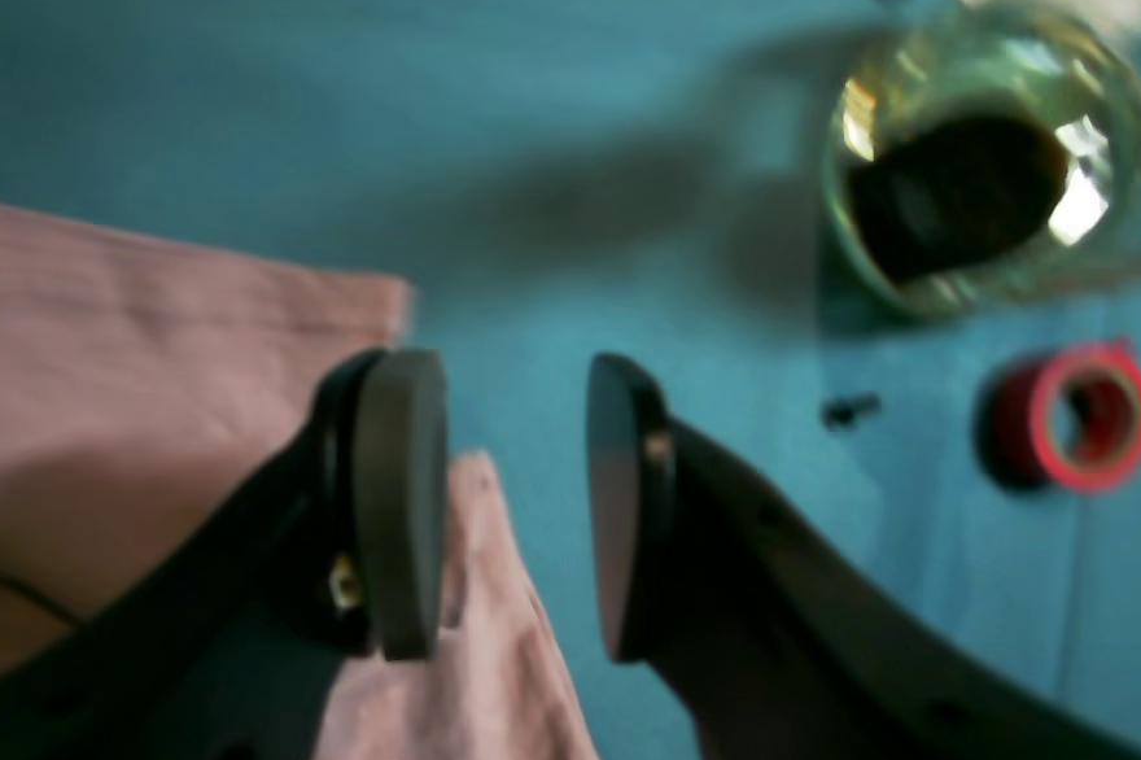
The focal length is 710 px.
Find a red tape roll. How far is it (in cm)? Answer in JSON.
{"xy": [1087, 379], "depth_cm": 23.9}
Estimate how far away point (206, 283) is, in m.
0.181
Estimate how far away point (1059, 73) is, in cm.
18.1
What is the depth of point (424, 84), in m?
0.192
